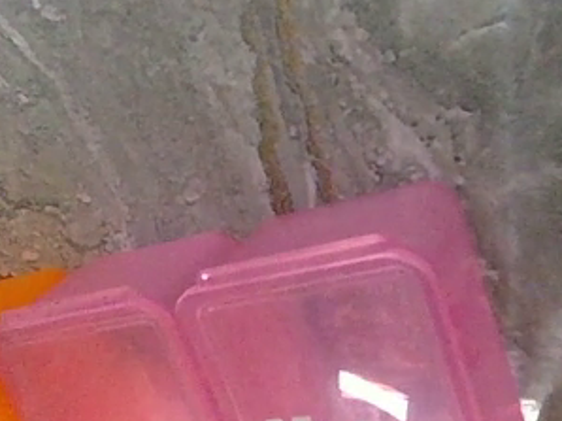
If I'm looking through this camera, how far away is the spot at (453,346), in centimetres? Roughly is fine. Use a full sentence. The camera is separated from the spot at (453,346) by 7cm.
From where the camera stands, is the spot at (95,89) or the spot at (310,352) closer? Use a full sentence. Of the spot at (95,89) and the spot at (310,352), the one in front from the camera's view is the spot at (310,352).
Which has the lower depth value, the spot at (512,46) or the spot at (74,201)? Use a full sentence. The nearer to the camera, of the spot at (512,46) and the spot at (74,201), is the spot at (512,46).
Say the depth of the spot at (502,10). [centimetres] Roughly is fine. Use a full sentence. The camera is separated from the spot at (502,10) by 8cm.
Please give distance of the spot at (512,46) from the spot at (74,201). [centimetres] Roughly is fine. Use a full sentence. The spot at (512,46) and the spot at (74,201) are 6cm apart.
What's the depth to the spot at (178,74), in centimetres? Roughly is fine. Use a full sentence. In camera coordinates, the spot at (178,74) has a depth of 9cm.
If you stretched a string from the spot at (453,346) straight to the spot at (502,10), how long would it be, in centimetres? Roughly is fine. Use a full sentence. From the spot at (453,346) to the spot at (502,10) it is 3cm.
